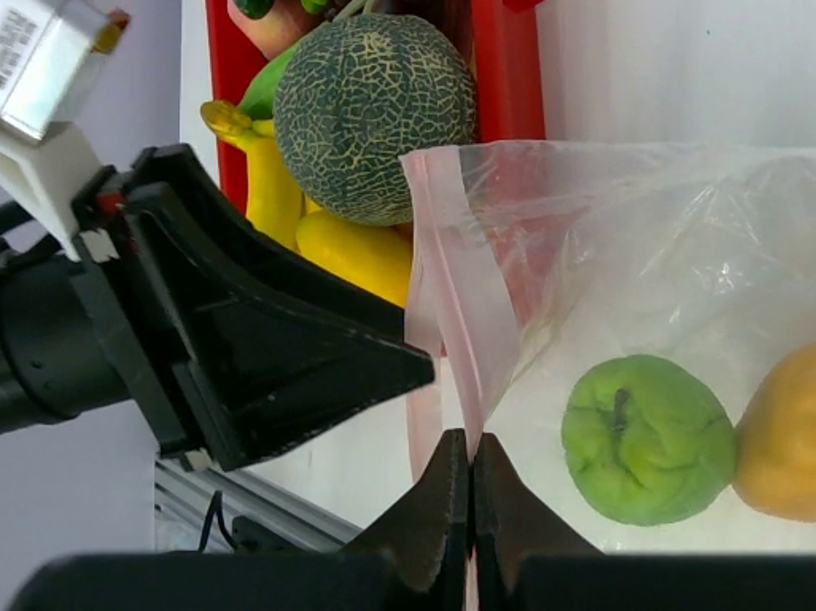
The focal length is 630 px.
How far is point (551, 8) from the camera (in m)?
0.392
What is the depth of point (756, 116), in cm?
32.2
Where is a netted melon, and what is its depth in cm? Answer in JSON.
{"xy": [374, 86], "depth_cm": 30.8}
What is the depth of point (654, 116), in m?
0.357
